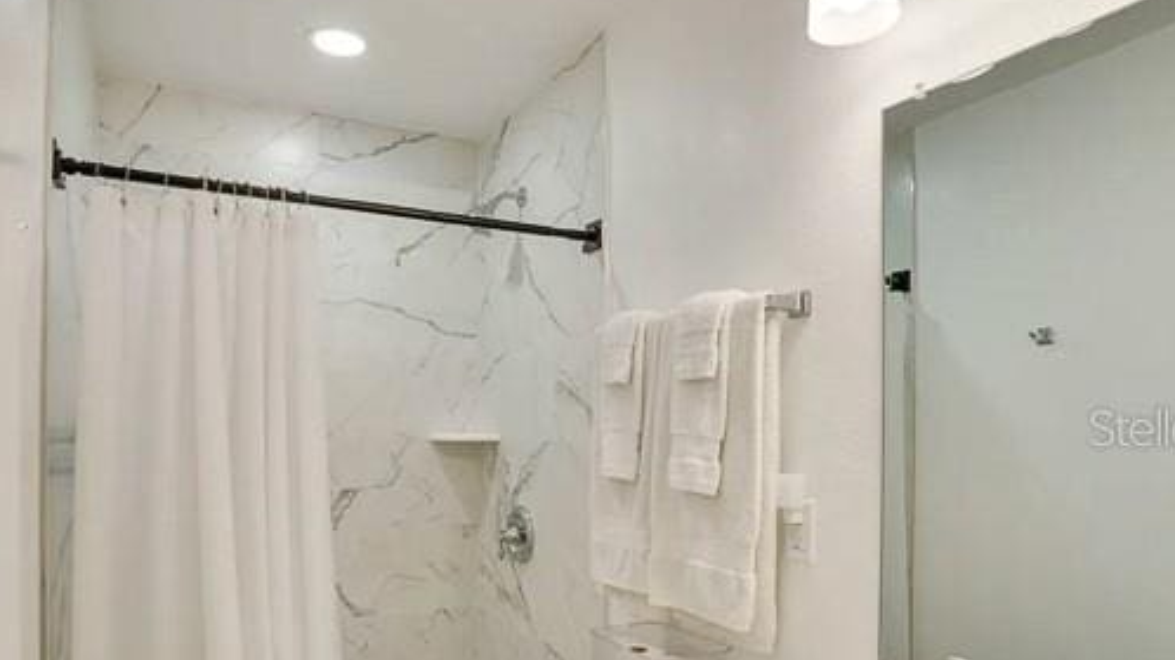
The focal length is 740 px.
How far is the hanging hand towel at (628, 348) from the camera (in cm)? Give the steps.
Opposite edges: (629, 310), (610, 386)
True span ≈ 17.1 cm
Apparent span = √((629 - 610)² + (386 - 310)²) = 78 px
Distance = focal length × true span / apparent span = 740 × 17.1 / 78 = 162.2 cm
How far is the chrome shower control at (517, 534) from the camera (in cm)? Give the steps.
Opposite edges: (518, 504), (518, 564)
True span ≈ 17.9 cm
Apparent span = 564 - 504 = 60 px
Distance = focal length × true span / apparent span = 740 × 17.9 / 60 = 220.8 cm
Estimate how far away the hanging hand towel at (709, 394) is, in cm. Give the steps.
Opposite edges: (711, 293), (685, 493)
True span ≈ 38.2 cm
Apparent span = √((711 - 685)² + (493 - 293)²) = 202 px
Distance = focal length × true span / apparent span = 740 × 38.2 / 202 = 139.9 cm
